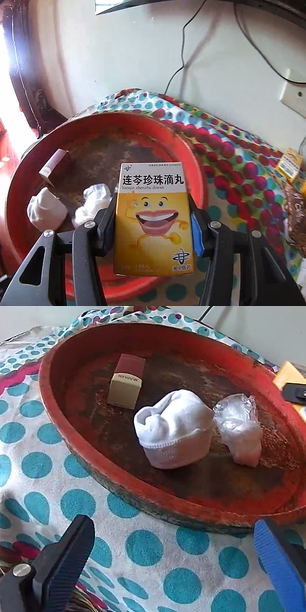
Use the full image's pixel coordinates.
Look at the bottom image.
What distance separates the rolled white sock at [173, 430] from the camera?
About 181 millimeters
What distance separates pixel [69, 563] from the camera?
About 85 millimeters
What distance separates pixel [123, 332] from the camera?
About 319 millimeters
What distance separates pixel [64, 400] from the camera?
About 228 millimeters
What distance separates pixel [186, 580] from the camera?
About 147 millimeters
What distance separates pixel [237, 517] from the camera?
About 141 millimeters
